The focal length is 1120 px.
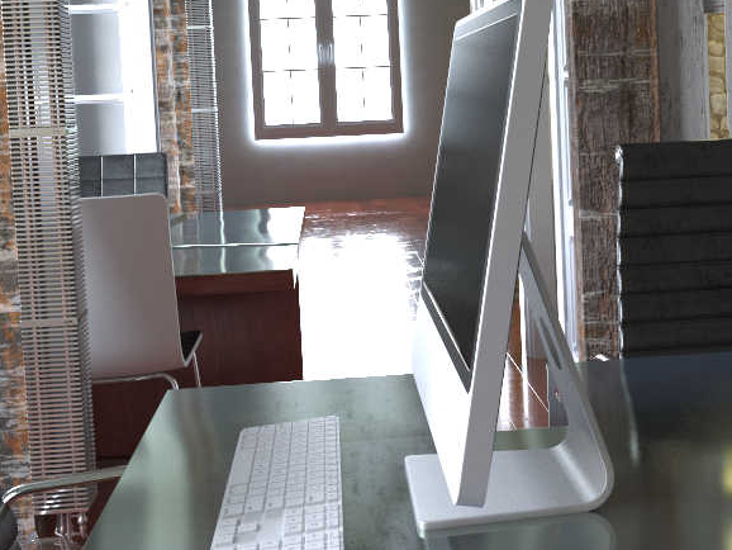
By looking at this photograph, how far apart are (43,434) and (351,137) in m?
9.75

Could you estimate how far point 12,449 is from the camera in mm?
2453

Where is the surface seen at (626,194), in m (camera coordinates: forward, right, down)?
(2.02, 0.47, -0.14)

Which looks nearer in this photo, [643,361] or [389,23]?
[643,361]

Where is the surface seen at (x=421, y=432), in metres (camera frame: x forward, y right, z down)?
(1.36, 0.07, 0.19)

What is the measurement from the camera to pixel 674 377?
1.53 meters

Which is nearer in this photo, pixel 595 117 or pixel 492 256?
pixel 492 256

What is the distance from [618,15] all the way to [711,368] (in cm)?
97

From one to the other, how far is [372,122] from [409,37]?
1.00 meters

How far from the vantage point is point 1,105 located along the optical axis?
2.34m

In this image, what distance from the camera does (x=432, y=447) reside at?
4.26ft

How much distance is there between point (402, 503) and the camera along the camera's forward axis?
3.73 ft

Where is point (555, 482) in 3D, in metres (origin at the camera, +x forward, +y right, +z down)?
(1.14, 0.19, 0.21)

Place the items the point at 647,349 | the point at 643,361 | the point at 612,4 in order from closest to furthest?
the point at 643,361 → the point at 647,349 → the point at 612,4

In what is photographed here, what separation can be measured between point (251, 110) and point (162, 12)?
6593mm

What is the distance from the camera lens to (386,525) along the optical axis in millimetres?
1084

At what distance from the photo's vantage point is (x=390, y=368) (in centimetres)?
470

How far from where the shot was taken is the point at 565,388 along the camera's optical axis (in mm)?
1157

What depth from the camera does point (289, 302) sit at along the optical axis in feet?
11.8

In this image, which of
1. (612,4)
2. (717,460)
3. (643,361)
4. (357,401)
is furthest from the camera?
(612,4)

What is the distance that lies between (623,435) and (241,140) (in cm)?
1091

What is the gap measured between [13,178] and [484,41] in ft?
5.05

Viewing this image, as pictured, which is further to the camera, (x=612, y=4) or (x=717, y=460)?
(x=612, y=4)
